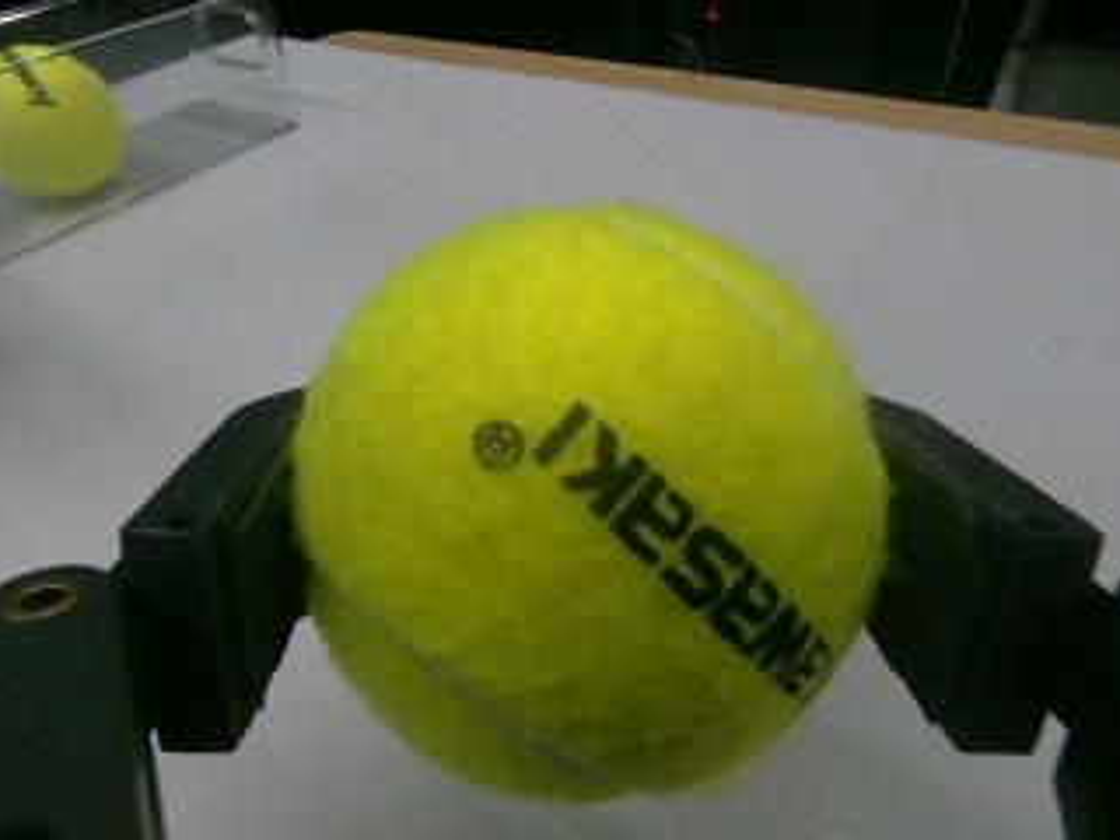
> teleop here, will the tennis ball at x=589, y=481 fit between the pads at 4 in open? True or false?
True.
